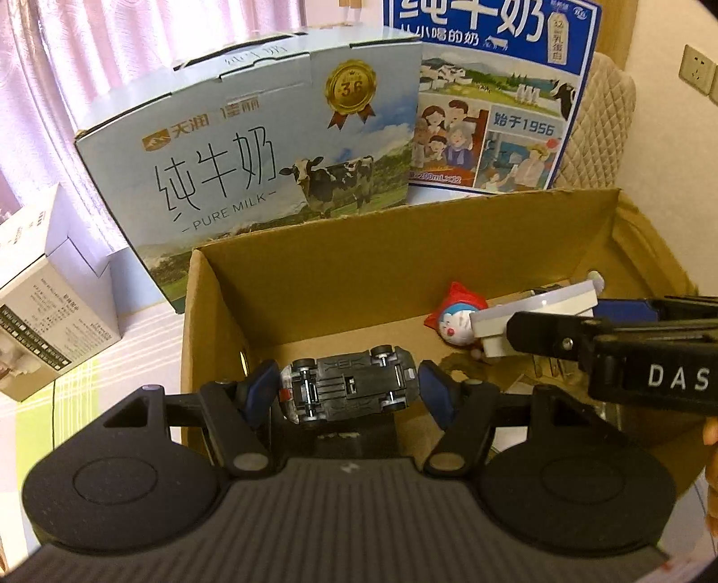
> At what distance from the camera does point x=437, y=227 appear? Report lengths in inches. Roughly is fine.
Around 8 in.
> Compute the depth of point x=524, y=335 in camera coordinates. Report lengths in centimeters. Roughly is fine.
It's roughly 14 cm from the lens.
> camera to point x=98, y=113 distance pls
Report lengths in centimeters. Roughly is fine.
About 16 cm from the camera.
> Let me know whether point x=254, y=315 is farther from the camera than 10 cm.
yes
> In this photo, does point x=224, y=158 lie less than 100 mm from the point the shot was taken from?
no
